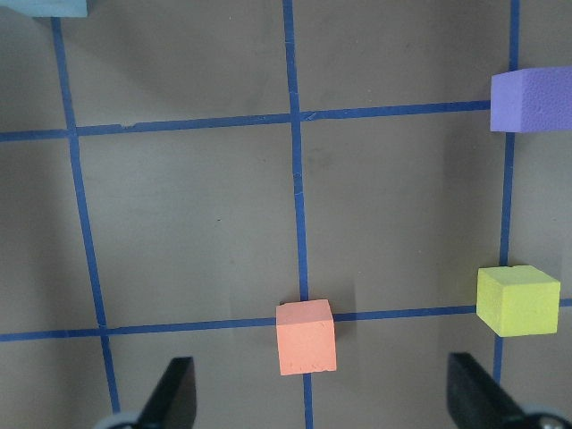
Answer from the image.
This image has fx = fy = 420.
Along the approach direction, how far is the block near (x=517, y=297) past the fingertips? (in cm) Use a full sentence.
Measured along the approach axis, the fingertips are short of the block near (x=517, y=297) by 26.3 cm.
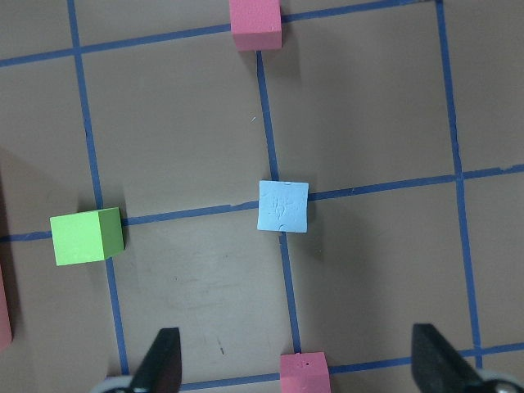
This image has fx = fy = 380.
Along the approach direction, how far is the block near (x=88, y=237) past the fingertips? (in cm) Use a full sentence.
Measured along the approach axis, the fingertips are short of the block near (x=88, y=237) by 29.1 cm.
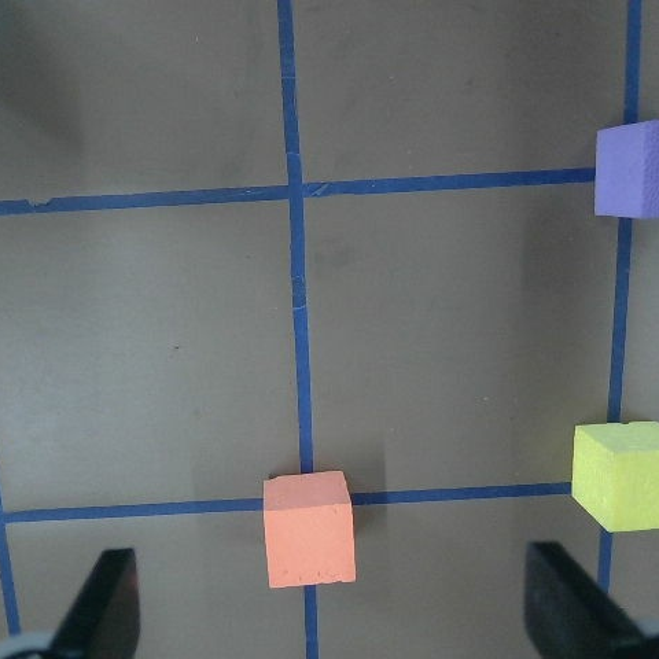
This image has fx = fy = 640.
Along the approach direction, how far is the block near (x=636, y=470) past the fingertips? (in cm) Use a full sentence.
Measured along the approach axis, the fingertips are short of the block near (x=636, y=470) by 26.1 cm.
